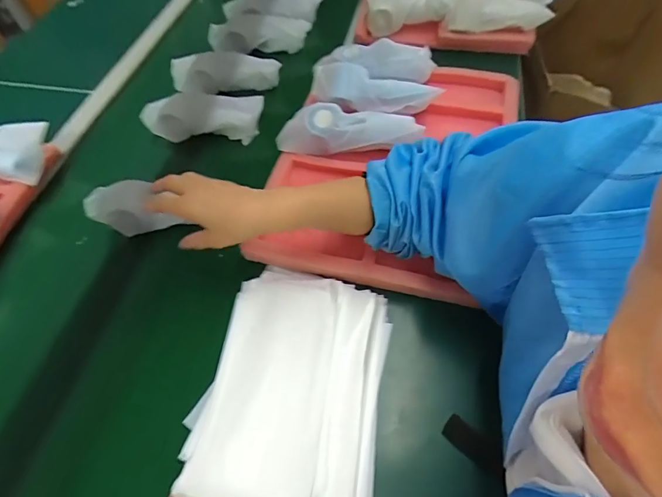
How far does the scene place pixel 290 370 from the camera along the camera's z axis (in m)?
0.424

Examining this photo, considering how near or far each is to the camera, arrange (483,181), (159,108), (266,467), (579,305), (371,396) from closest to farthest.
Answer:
(579,305) → (483,181) → (266,467) → (371,396) → (159,108)

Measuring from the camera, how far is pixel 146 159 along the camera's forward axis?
0.684 metres

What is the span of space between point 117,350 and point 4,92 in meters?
0.598

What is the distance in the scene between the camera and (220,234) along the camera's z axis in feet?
1.379

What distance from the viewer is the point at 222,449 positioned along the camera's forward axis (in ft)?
1.251

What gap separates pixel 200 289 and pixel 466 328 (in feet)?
1.265

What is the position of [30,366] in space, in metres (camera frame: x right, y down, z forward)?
(-0.424, 0.166, 0.550)

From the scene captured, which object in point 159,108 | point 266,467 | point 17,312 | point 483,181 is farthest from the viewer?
point 159,108

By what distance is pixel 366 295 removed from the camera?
0.462 m

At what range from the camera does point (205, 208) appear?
41.2 cm

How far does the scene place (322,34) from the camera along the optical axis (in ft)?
3.305

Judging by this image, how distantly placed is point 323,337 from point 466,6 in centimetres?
60.2

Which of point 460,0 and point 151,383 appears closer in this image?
point 151,383

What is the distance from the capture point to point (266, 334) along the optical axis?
17.55 inches

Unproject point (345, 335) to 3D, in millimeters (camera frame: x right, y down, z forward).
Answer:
(16, 99, 442)

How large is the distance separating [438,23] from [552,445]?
70.3 centimetres

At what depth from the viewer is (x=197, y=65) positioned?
0.686 m

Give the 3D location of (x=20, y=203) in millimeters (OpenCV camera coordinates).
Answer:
(-453, -65, 568)

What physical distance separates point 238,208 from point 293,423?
0.750ft

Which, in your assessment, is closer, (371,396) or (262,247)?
(371,396)

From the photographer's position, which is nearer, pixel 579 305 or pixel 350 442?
pixel 579 305

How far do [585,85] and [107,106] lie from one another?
1362 mm
